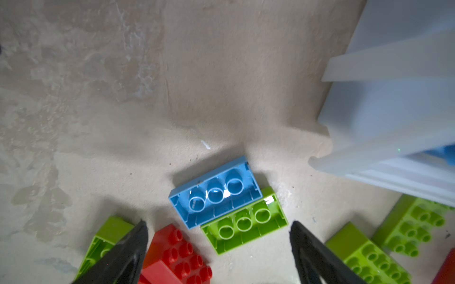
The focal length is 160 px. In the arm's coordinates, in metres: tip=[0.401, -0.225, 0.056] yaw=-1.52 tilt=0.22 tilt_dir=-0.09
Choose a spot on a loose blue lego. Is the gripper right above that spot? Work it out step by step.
Loose blue lego: at (215, 191)
Going straight down, the gripper lands at: (216, 198)
Error right in the picture ≈ 0.000 m
Error up in the picture ≈ 0.003 m
Picture right, in the arm's axes = (cos(yaw), sin(yaw)) = (cos(-1.52), sin(-1.52)) = (0.051, -0.999)
Picture up, in the arm's axes = (-sin(yaw), cos(yaw)) = (0.999, 0.051)
Move = error right * picture right + error up * picture up = 0.000 * (0.051, -0.999) + 0.003 * (0.999, 0.051) = (0.003, 0.000) m
Goal = tip + move = (0.401, -0.225) + (0.003, 0.000) = (0.404, -0.225) m
Distance to move = sqrt(0.003^2 + 0.000^2) = 0.003 m
Lined up (within 0.02 m)? 0.003 < 0.02, so yes
